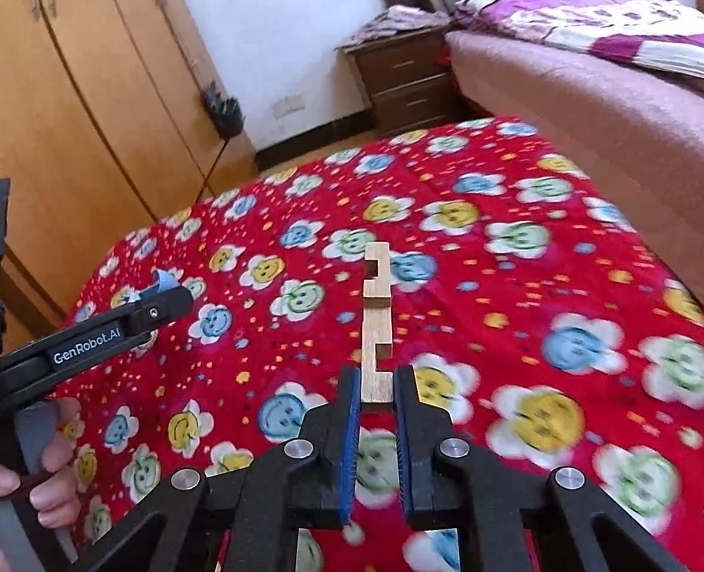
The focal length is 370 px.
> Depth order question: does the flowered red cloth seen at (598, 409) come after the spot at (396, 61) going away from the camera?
nope
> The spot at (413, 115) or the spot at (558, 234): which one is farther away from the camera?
the spot at (413, 115)
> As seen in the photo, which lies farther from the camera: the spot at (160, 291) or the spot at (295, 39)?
the spot at (295, 39)
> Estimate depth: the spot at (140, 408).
about 221 millimeters
